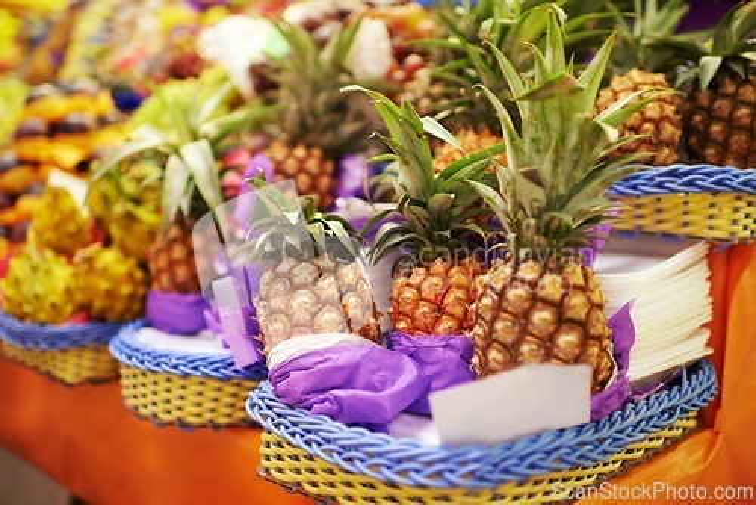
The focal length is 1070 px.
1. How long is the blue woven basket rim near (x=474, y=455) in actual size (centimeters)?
33.1 centimetres
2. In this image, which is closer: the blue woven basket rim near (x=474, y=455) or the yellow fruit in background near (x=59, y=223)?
The blue woven basket rim
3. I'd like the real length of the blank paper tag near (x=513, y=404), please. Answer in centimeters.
11.5 centimetres
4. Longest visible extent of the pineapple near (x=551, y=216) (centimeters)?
26.2 centimetres
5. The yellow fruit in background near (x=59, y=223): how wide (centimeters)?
7.0 centimetres
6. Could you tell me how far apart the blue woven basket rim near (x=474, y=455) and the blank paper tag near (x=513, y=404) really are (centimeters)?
4.7 centimetres
